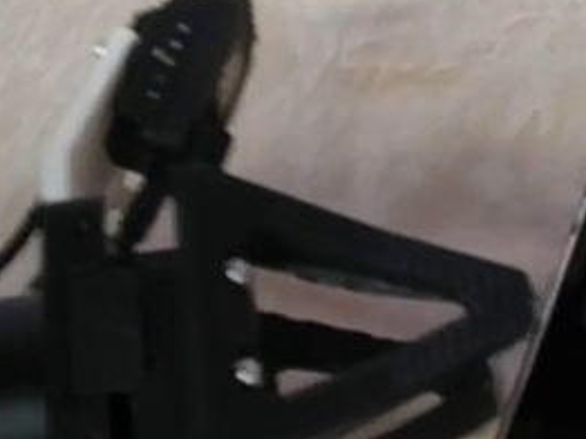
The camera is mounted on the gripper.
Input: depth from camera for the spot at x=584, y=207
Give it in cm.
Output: 31.1 cm.
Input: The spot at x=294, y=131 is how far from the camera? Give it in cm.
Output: 43.6 cm or so.
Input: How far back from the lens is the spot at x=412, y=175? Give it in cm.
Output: Roughly 38.0 cm.
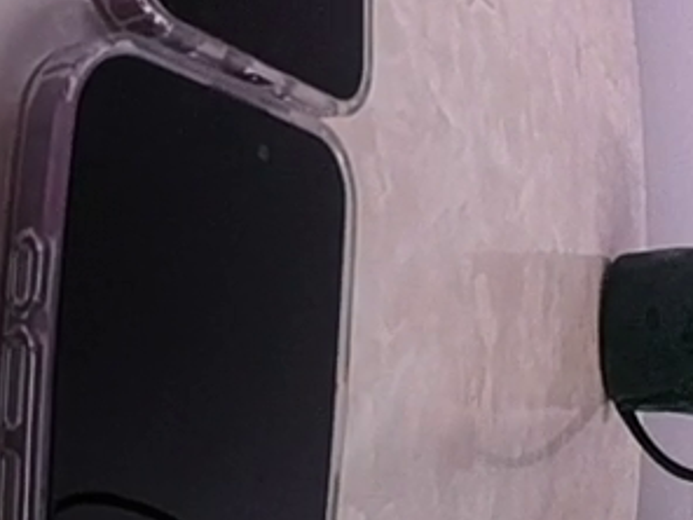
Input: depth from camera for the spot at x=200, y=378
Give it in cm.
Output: 12.5 cm.
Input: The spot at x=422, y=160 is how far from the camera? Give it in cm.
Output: 22.3 cm or so.
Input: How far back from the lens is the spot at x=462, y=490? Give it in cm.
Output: Roughly 24.3 cm.
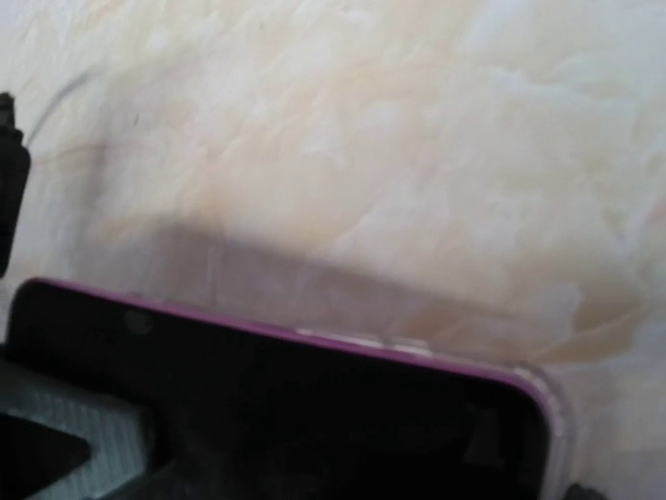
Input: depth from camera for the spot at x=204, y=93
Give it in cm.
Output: 18.7 cm.
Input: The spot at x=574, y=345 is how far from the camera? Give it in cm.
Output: 10.2 cm or so.
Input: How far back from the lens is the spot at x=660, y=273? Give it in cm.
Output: Roughly 9.4 cm.
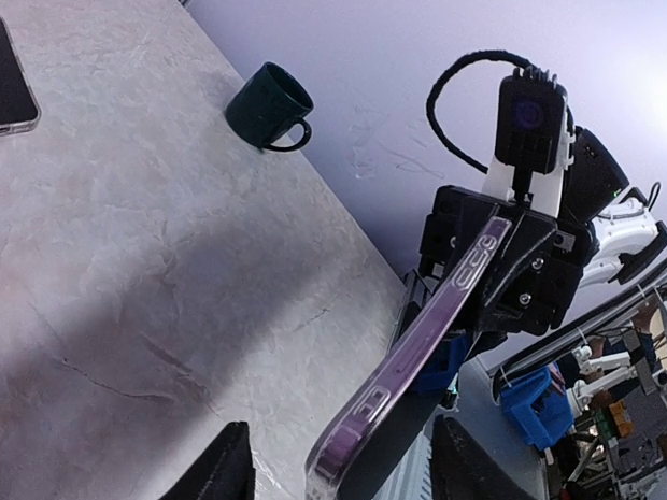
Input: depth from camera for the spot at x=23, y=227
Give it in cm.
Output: 17.9 cm.
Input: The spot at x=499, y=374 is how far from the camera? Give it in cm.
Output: 68.7 cm or so.
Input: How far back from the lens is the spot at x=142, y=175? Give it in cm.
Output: Roughly 29.1 cm.
